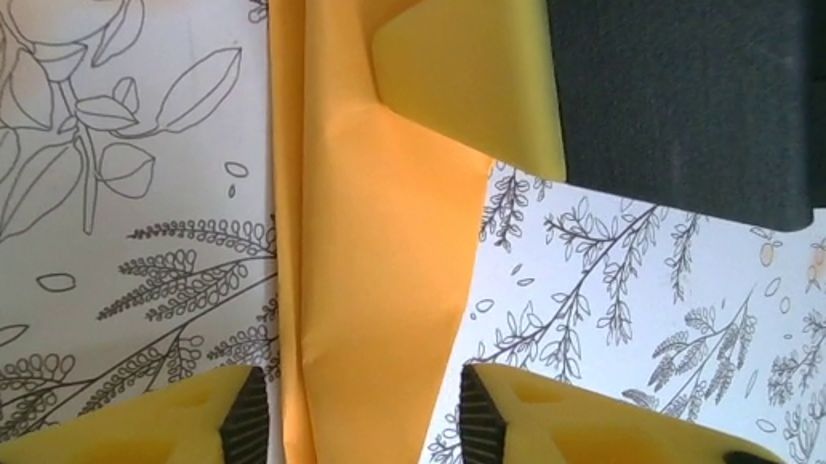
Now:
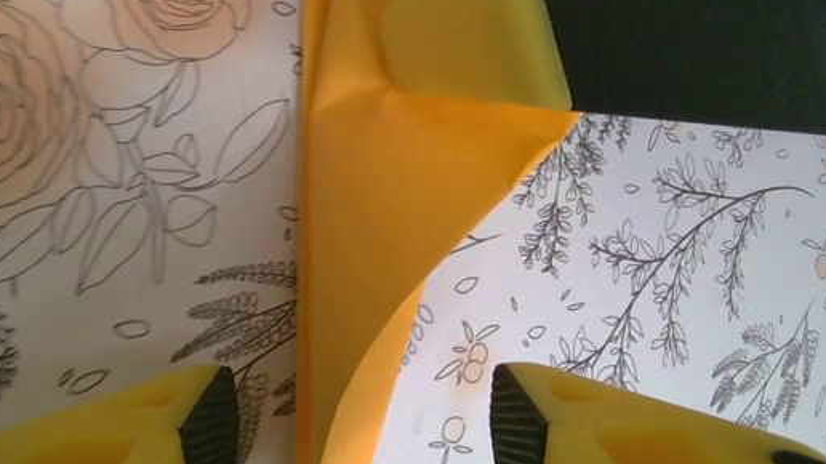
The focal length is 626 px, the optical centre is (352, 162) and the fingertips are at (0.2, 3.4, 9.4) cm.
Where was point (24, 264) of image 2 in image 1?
out of view
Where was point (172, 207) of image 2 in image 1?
[106, 154]
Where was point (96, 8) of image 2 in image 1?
out of view
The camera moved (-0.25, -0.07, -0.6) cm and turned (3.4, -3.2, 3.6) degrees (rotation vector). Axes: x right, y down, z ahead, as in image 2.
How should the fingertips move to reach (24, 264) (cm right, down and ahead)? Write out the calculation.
Match in image 1: out of view, so can't triangulate
Estimated depth ≈ 9.8 cm
Right of the camera = (x − centre x) × depth / focal length = (24 − 352) × 9.8 / 626 = -5.1 cm
Down from the camera = (y − centre y) × depth / focal length = (264 − 162) × 9.8 / 626 = 1.6 cm
Offset = (right, down, depth) − fingertips = (-5.1, 1.6, 9.8) − (0.2, 3.4, 9.4) = (-5.3, -1.8, 0.4) cm
Would closing now pinch that exact spot? no
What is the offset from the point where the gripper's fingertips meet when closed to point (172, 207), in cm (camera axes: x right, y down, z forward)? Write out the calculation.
Match in image 1: (106, 154)
Lens distortion: small
With the camera's turn undone = (106, 154) rotated by (-3.4, 3.2, -3.6) degrees = (146, 205)
Parallax in x = 146 − 172 = -26 px
Pixels from centre = 146 − 352 = -206 px
Depth = (focal length × move right − pixels from centre × move ahead) / parallax = (626 × (-0.25) − (-206) × (-0.6)) / (-26) = (-156.5 − 123.6) / (-26) = -280.1 / (-26) = 10.8 cm
Right of the camera = (x − centre x) × depth / focal length = (172 − 352) × 10.8 / 626 = -3.1 cm
Down from the camera = (y − centre y) × depth / focal length = (207 − 162) × 10.8 / 626 = 0.8 cm
Offset = (right, down, depth) − fingertips = (-3.1, 0.8, 10.8) − (0.2, 3.4, 9.4) = (-3.3, -2.6, 1.4) cm
Would closing now pinch that exact spot? no
